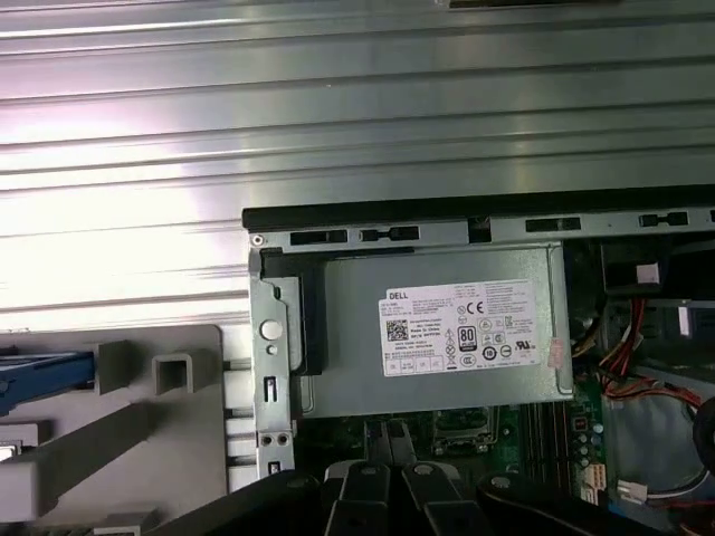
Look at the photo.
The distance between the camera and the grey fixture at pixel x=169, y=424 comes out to 14.2 in.
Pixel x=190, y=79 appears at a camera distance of 15.1 in.
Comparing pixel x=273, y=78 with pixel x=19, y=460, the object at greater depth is pixel x=273, y=78.
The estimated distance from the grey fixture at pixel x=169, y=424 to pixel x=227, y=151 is 9.3 in.
